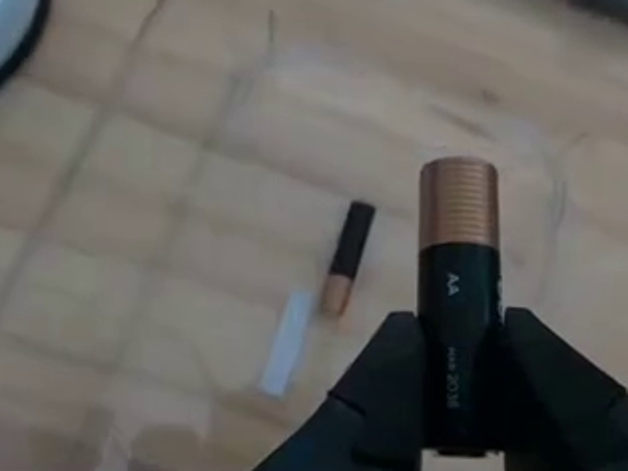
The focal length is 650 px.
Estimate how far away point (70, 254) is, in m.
0.234
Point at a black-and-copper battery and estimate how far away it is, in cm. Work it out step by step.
Location: (335, 292)
Endpoints: (329, 316), (363, 202)
Span in the image = sqrt((363 - 329)^2 + (316 - 202)^2) = 119 px
Physical span: about 4.6 cm
Distance = focal length * physical span / span in the image = 650 * 4.6 / 119 = 25.1 cm
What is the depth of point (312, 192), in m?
0.257
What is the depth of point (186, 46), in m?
0.264
